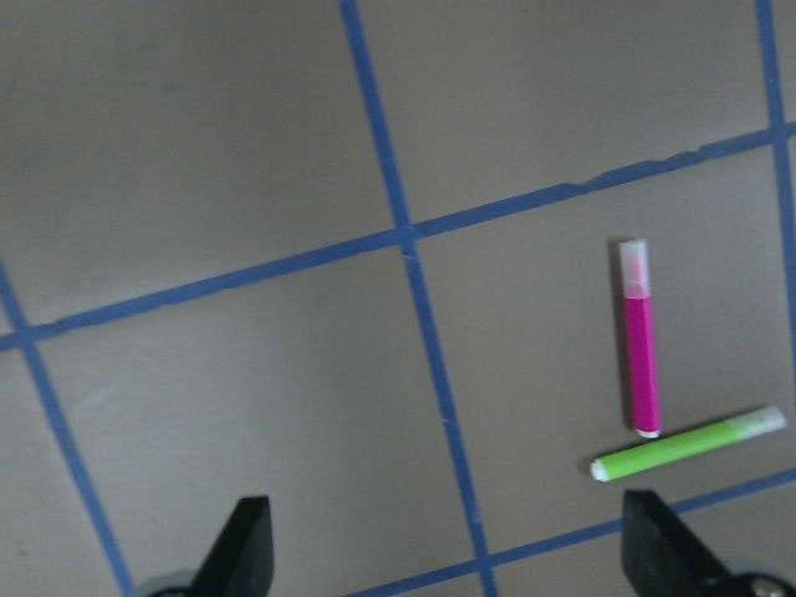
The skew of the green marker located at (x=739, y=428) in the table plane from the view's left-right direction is 15°.
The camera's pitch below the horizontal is 77°.
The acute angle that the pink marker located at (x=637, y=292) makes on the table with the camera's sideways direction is 81°.
